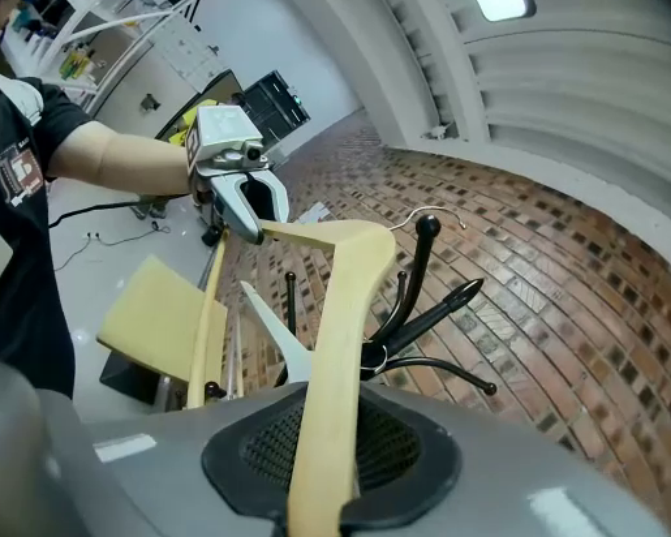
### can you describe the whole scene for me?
a wide, tilted view shows a light wooden hanger reaching away from the gripper at the bottom, with a black coat rack just behind it. on the left, a person in a dark short-sleeved top has an arm out by a white and grey claw-like device. the floor is part brown brick tile and part pale and smooth, and there's a yellow-topped seat or box on the left.

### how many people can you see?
just one, partly in view

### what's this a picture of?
a gripper's view of a pale wooden hanger by a black coat rack, with someone's arm and another gripper device on the left.

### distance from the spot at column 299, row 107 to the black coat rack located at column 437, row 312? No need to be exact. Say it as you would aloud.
twenty-three feet

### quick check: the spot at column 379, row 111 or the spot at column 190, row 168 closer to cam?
the spot at column 190, row 168

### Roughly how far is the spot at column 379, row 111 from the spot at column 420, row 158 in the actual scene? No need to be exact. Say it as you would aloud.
two feet

